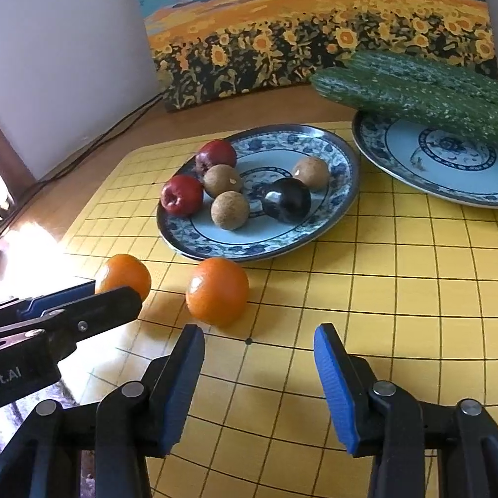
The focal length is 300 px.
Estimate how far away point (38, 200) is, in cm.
38.4
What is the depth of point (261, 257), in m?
0.16
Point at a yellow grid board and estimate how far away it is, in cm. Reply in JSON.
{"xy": [496, 310], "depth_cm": 11.8}
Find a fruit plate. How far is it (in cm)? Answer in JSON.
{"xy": [269, 150], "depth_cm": 24.6}
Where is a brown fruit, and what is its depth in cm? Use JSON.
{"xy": [220, 179], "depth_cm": 20.2}
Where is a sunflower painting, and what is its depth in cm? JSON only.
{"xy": [248, 6], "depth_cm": 30.2}
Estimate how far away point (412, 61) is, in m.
0.20
